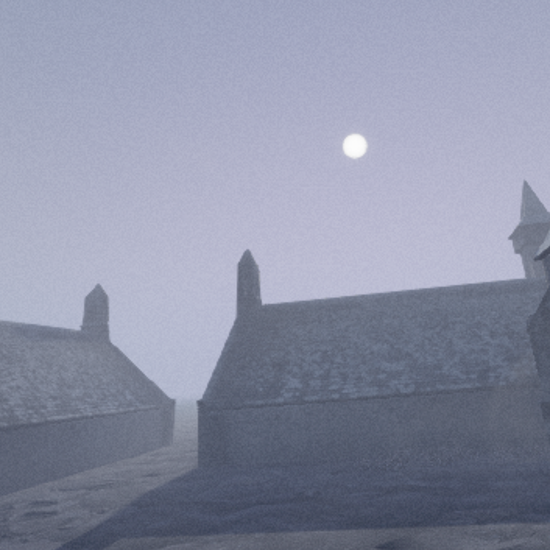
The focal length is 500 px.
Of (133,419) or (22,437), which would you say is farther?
(133,419)

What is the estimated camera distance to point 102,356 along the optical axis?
4186 cm

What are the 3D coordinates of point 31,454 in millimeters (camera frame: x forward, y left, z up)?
(28161, 12205, -8821)

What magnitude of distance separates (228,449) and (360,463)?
745 centimetres

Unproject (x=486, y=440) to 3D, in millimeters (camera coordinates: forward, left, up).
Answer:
(25424, -10590, -7964)

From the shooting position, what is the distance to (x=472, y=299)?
31.8 meters

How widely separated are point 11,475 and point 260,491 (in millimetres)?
13569

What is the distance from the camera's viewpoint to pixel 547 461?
829 inches

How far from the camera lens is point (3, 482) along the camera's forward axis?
2632 cm

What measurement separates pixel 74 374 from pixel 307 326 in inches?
632

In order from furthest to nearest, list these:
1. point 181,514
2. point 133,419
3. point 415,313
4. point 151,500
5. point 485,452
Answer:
point 133,419 → point 415,313 → point 485,452 → point 151,500 → point 181,514

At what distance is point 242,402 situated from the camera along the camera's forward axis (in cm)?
2884

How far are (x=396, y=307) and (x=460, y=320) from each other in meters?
4.17

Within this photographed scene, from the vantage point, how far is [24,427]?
27.4 m

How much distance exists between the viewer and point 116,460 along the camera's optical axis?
35.3 m

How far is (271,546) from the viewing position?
13836 mm

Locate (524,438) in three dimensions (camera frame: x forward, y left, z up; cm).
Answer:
(2500, -1229, -781)

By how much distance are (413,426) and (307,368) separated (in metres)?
6.62

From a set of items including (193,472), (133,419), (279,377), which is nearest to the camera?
(193,472)

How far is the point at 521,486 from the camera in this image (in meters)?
17.3

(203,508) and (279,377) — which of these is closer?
(203,508)

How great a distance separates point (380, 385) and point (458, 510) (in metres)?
12.2

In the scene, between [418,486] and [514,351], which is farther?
[514,351]
